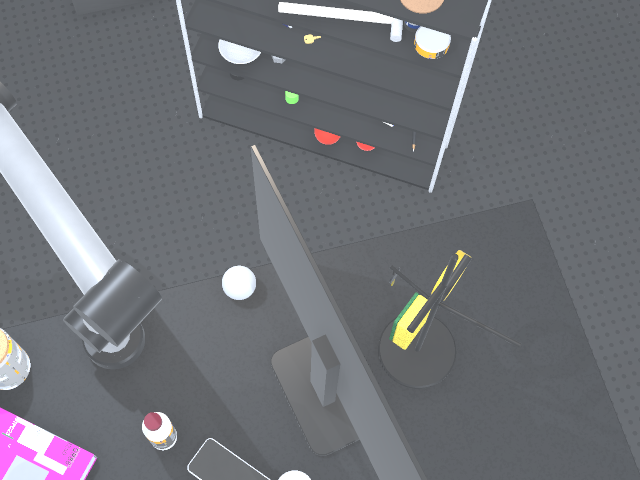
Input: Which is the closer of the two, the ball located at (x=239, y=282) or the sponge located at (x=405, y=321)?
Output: sponge
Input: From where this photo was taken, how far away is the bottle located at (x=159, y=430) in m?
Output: 1.65
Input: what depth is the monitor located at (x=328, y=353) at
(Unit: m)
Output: 1.54
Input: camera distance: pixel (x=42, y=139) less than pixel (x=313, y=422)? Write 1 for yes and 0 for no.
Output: 0
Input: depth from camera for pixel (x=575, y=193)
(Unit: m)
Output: 2.85
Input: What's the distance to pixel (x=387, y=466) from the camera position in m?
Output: 1.53
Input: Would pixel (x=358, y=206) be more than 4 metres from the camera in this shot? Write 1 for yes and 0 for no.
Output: 0
